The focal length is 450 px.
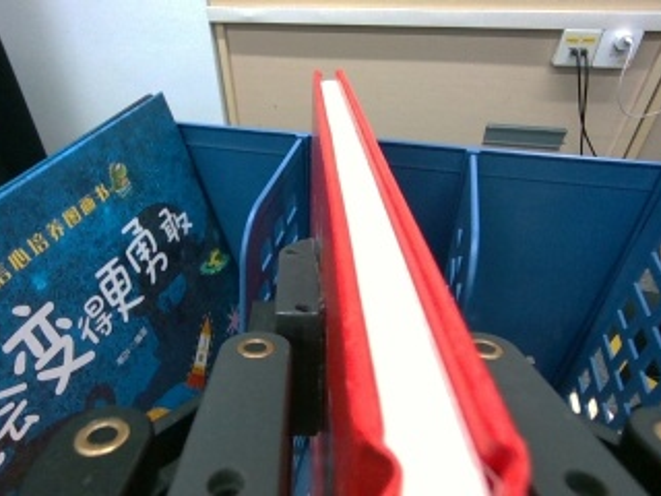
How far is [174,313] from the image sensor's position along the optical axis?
0.237m

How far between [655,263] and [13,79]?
5.089 feet

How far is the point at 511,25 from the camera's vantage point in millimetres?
1134

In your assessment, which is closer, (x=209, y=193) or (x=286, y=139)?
(x=286, y=139)

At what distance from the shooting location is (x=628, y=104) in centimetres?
122.2

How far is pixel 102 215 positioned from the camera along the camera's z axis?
19.1 centimetres

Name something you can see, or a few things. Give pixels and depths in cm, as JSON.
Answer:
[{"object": "blue book", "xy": [42, 311], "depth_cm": 16.4}]

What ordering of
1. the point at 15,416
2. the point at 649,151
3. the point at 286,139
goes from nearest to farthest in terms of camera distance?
1. the point at 15,416
2. the point at 286,139
3. the point at 649,151

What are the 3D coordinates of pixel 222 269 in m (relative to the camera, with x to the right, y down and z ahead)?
(-0.068, 0.014, 0.278)

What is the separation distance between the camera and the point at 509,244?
0.239m

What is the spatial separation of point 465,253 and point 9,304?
6.68 inches

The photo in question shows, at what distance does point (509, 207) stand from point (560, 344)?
103 mm

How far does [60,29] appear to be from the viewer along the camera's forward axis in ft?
4.378

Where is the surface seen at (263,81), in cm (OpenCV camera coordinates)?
(-20.6, -50.8, 135.5)

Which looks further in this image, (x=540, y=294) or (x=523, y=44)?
(x=523, y=44)

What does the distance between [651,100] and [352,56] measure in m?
0.786

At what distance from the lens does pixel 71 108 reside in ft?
4.983

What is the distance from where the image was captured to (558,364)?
28.6cm
